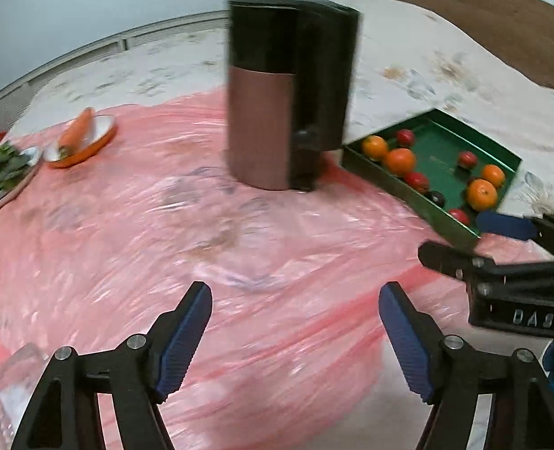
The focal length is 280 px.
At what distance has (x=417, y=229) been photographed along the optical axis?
0.917ft

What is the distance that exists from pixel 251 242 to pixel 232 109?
0.158 m

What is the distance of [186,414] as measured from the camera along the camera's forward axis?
6.14 inches

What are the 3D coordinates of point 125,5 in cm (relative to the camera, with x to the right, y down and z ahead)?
(-102.5, -140.1, 115.5)

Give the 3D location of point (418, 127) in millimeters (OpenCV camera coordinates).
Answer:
(273, -188, 460)

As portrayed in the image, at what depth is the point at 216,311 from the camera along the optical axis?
22.1cm

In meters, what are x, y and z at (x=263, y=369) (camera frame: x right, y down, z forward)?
(-0.011, 0.106, 0.183)

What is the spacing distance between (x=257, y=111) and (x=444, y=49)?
76.5cm

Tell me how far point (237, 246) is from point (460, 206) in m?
0.294

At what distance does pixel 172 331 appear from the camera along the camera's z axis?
3.24 inches

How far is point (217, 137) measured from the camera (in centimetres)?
42.2

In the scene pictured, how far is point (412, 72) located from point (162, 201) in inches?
28.04

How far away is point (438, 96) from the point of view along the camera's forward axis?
21.99 inches

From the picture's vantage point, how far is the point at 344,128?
24.9cm

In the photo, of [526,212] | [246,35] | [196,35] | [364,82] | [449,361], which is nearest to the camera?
[449,361]

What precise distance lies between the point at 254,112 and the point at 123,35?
6.043 feet

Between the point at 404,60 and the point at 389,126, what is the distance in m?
0.438

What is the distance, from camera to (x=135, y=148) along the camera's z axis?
0.404m

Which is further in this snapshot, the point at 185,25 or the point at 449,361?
the point at 185,25

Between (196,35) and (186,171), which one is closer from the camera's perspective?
(186,171)

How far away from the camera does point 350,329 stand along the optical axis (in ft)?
0.661

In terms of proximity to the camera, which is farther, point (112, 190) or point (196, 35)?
point (196, 35)

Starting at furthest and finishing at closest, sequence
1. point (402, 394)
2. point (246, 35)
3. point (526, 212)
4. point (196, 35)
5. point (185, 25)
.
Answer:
point (185, 25) → point (196, 35) → point (526, 212) → point (246, 35) → point (402, 394)
